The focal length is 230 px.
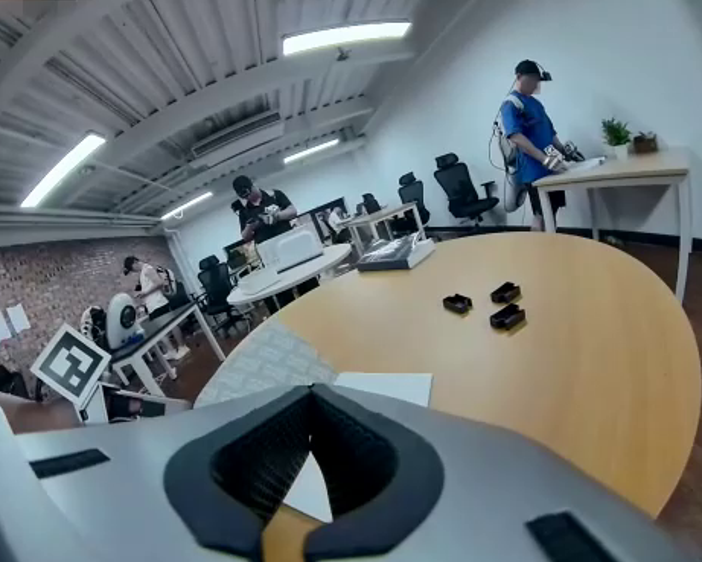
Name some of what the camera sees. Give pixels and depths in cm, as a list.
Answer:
- white page (386, 387): 32.1 cm

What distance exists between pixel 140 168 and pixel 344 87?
3.648 m

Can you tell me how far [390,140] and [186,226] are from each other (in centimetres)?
470.2

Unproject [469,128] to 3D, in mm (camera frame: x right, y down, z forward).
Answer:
(1578, -1902, 2522)

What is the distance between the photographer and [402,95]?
123.04 inches

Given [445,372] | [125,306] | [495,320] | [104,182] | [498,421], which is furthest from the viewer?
[104,182]

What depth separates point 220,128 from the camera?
2.787 m

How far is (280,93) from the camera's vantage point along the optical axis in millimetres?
2692

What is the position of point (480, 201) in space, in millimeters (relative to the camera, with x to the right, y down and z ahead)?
(1697, -998, 2774)

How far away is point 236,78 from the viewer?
184.0cm

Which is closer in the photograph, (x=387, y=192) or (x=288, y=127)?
(x=288, y=127)

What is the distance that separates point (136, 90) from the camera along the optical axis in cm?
122.2

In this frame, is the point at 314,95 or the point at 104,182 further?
the point at 314,95

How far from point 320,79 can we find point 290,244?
9.834 ft

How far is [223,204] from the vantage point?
4.350 m

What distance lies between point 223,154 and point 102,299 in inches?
118.40

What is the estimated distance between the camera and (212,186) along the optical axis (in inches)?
165.41

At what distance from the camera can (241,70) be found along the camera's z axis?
6.005 ft
